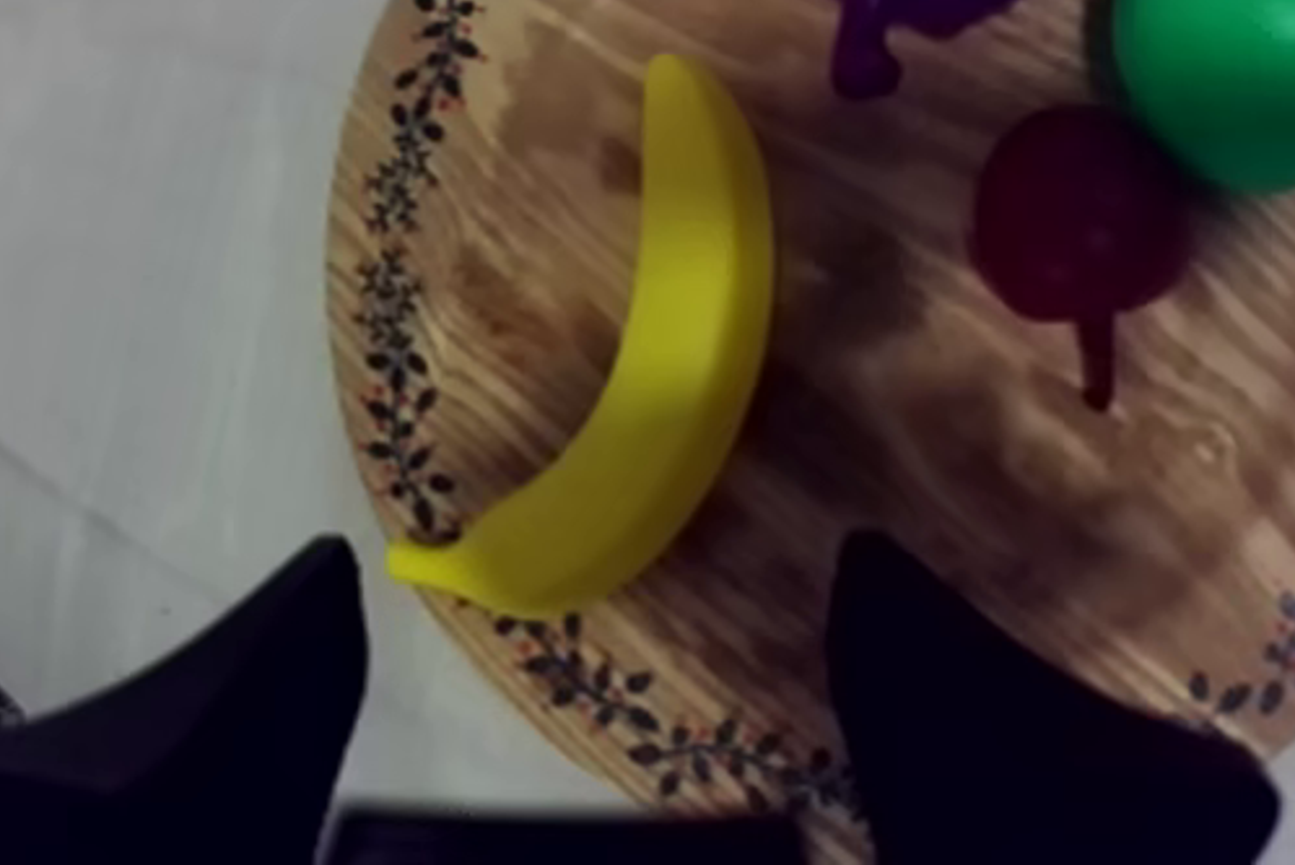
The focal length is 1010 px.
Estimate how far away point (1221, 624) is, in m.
0.202
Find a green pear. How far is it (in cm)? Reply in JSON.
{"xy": [1249, 29], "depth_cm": 15.2}
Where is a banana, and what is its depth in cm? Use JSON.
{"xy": [683, 341], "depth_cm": 21.5}
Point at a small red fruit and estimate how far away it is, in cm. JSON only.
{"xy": [1080, 203], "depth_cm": 17.8}
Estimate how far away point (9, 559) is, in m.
0.348
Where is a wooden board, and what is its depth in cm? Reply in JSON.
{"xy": [984, 500], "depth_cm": 22.7}
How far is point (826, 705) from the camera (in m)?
0.237
